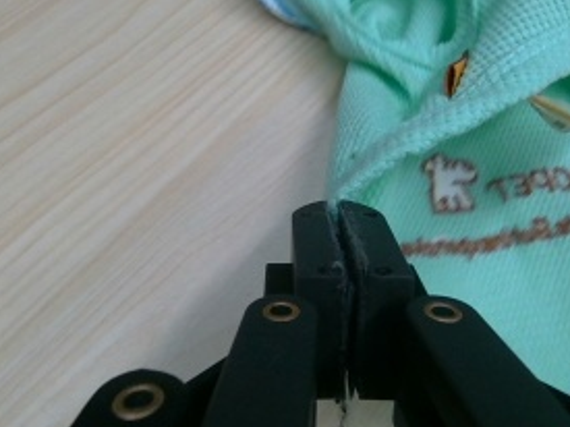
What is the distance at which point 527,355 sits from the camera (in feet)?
0.41

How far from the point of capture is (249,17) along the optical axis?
0.671ft

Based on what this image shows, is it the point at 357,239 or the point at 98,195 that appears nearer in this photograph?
the point at 357,239

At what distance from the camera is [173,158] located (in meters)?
0.17

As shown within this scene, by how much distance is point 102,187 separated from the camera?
166 mm

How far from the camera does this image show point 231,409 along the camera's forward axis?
0.05 m

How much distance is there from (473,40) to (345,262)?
12.1 cm

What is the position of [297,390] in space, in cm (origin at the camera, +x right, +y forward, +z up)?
(0.2, 5.7, -2.2)

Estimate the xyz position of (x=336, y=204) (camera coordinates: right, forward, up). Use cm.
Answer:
(1.5, 13.2, 0.3)

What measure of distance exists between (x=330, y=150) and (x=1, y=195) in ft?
0.40

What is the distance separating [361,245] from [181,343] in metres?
0.08

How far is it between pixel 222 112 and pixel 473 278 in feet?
0.36

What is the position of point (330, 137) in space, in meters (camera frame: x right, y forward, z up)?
(0.018, 0.174, 0.029)

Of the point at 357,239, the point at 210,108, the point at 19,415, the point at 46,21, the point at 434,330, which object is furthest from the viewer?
the point at 46,21

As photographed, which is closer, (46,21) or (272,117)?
(272,117)

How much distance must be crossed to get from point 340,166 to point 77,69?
12.1 centimetres

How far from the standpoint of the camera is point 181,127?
0.583 ft

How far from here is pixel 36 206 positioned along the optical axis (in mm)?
163

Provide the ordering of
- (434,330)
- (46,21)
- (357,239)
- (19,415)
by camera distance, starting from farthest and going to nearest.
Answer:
(46,21), (19,415), (357,239), (434,330)

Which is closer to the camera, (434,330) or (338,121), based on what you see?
(434,330)

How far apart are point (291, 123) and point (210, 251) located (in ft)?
0.20

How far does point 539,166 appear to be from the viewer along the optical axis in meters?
0.16

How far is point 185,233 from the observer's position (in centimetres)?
15.8
